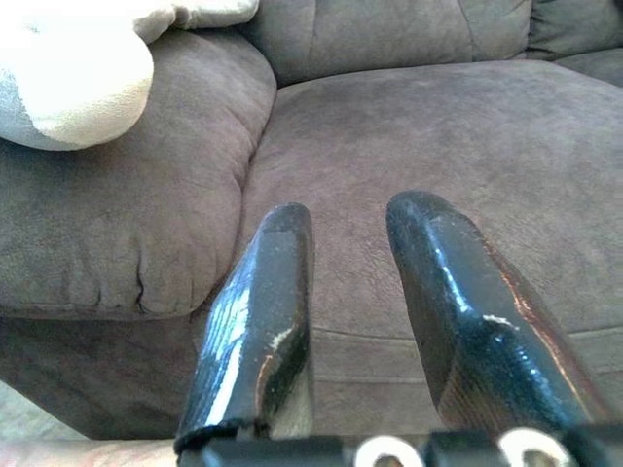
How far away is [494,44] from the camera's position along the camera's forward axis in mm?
658

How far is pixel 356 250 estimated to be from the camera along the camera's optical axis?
1.055 feet

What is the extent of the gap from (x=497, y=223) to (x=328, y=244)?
14.1cm

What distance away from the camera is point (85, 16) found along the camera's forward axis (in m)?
0.18

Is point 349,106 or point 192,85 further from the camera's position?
point 349,106

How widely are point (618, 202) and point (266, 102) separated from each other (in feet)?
1.38

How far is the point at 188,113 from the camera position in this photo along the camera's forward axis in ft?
1.12

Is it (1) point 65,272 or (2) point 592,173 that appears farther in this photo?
(2) point 592,173

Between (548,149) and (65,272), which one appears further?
(548,149)

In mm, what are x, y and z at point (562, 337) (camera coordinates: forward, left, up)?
(61, -40, -18)

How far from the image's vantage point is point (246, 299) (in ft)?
0.20

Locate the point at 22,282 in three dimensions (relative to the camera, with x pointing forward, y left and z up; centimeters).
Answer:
(22.4, 16.6, -3.4)

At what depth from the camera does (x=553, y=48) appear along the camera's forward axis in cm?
67.4

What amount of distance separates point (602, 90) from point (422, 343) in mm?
554

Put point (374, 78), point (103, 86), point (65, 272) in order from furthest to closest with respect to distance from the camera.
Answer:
point (374, 78)
point (65, 272)
point (103, 86)

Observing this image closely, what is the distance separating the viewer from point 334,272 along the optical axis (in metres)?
0.31

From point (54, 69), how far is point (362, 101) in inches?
15.00

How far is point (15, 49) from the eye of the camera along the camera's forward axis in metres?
0.17

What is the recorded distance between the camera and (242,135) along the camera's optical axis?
0.41 meters

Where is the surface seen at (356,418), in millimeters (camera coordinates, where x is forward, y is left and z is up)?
(343, -40, -173)

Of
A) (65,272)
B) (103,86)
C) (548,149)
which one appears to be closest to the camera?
(103,86)

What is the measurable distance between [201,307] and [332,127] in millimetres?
249

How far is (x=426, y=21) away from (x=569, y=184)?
415 mm
